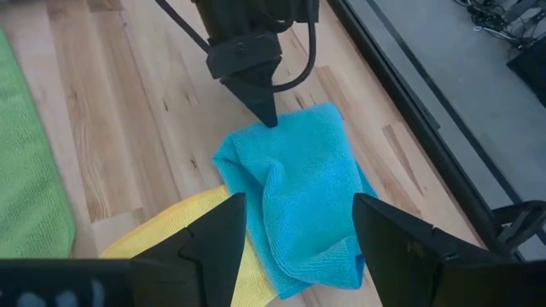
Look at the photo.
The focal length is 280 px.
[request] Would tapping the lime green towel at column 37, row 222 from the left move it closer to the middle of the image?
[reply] yes
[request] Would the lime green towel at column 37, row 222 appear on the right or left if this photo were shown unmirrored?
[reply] left
